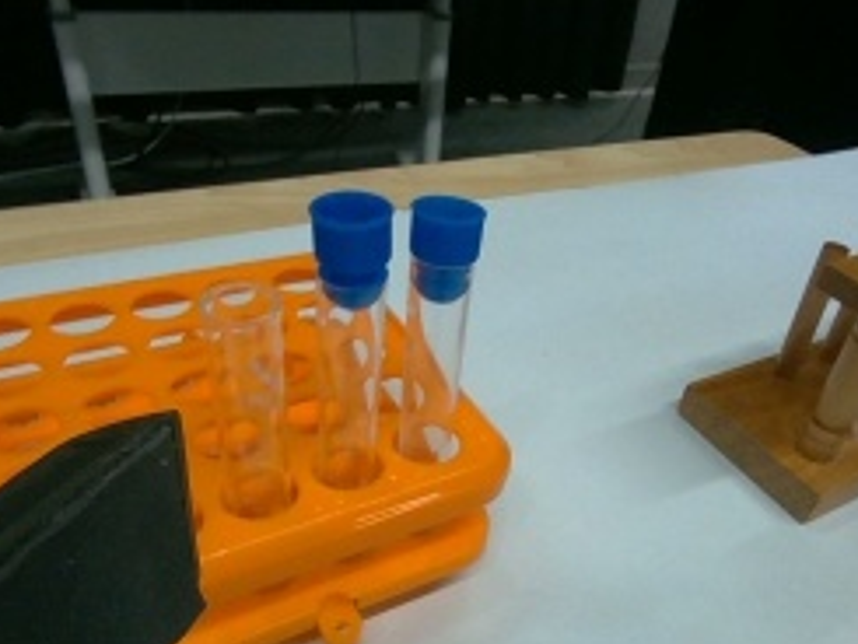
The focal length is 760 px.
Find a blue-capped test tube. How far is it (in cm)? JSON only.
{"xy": [446, 215], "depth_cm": 16.2}
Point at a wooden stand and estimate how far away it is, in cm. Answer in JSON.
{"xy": [775, 411], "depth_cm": 29.2}
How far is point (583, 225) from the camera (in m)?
0.428
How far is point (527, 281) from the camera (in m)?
0.372
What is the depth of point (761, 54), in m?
1.250
